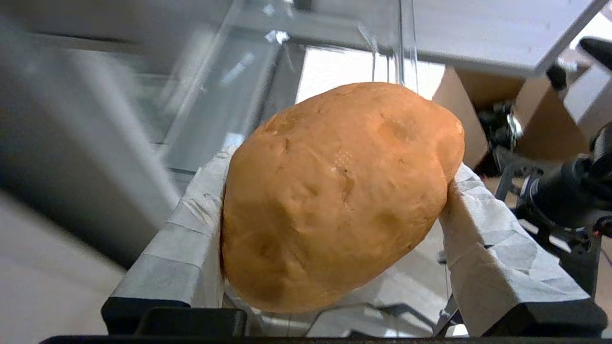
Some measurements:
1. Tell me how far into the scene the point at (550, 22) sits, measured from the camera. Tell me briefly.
564 mm from the camera.
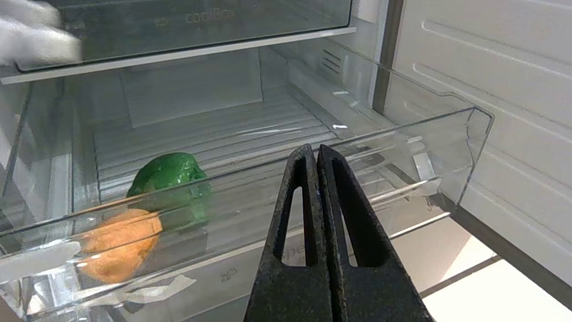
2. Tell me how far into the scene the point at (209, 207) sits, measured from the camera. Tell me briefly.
253 mm from the camera.
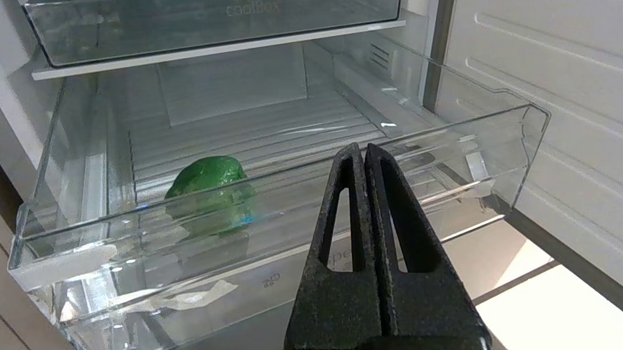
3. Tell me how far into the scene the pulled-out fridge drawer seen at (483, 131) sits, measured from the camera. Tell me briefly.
336 mm from the camera.
